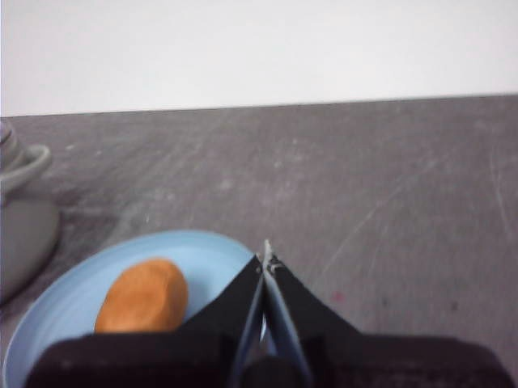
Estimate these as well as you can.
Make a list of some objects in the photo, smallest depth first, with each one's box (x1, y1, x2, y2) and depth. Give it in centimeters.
1. orange food item: [95, 258, 188, 333], 25.9 cm
2. light blue plate: [3, 230, 253, 388], 35.8 cm

